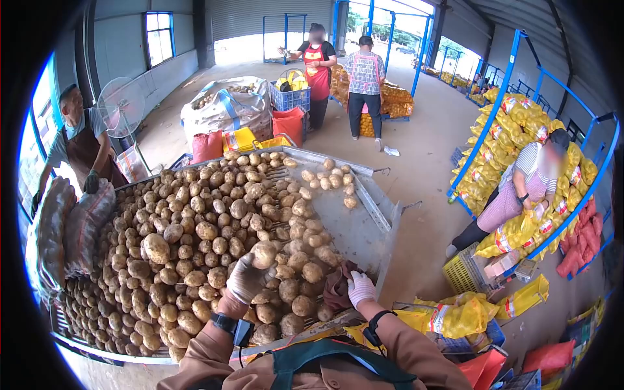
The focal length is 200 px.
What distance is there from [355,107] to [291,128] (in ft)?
3.974

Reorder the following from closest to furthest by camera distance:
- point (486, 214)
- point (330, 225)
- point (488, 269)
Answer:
point (330, 225) < point (488, 269) < point (486, 214)

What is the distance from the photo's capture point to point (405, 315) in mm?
695

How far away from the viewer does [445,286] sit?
1.482m

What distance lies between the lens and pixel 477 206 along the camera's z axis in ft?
6.456

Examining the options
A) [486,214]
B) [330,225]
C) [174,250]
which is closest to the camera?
[174,250]

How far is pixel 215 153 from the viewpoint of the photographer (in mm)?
1569

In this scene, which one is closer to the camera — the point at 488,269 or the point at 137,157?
the point at 488,269

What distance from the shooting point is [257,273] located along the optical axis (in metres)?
0.454

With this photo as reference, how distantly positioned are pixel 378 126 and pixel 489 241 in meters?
2.070

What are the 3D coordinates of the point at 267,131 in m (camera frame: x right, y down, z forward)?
(-0.680, -0.764, 2.257)

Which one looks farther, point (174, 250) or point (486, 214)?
point (486, 214)

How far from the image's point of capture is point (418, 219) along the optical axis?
2.031 m

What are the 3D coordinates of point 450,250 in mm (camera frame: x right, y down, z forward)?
(1345, 587, 1763)

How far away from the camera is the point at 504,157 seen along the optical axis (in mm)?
1491

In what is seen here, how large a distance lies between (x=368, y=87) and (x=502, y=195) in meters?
2.016

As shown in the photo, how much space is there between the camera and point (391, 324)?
39.8 cm

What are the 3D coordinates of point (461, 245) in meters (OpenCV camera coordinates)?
(1.446, 0.539, 1.694)

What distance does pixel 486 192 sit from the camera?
180.7 centimetres

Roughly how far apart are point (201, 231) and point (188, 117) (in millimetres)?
2072

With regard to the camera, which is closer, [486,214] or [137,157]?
[486,214]

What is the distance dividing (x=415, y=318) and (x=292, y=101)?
2.292 metres

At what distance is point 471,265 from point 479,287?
233 millimetres
